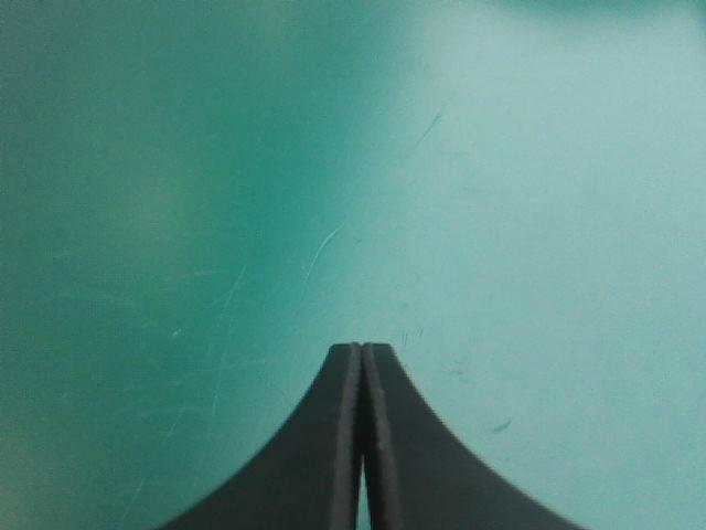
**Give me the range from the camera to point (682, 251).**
23.4 centimeters.

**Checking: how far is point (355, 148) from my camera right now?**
26.6 centimeters.

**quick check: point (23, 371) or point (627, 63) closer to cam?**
Point (23, 371).

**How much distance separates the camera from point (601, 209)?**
24.4 centimeters.

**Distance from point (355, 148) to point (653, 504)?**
18.5 centimeters.

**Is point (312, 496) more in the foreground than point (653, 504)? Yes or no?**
Yes.

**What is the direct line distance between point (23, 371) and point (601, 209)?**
24.6 centimeters.

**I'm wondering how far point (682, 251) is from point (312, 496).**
22.4 centimeters.

